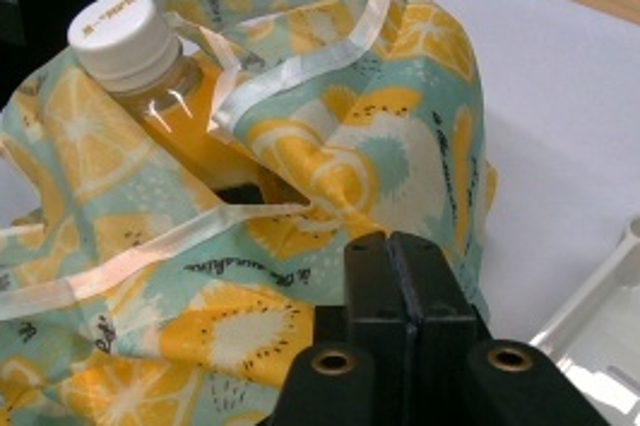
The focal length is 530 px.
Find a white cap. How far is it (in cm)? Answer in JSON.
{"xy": [126, 46], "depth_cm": 15.7}
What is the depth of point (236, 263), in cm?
14.7
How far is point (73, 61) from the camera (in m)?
0.166
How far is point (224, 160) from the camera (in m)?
0.177
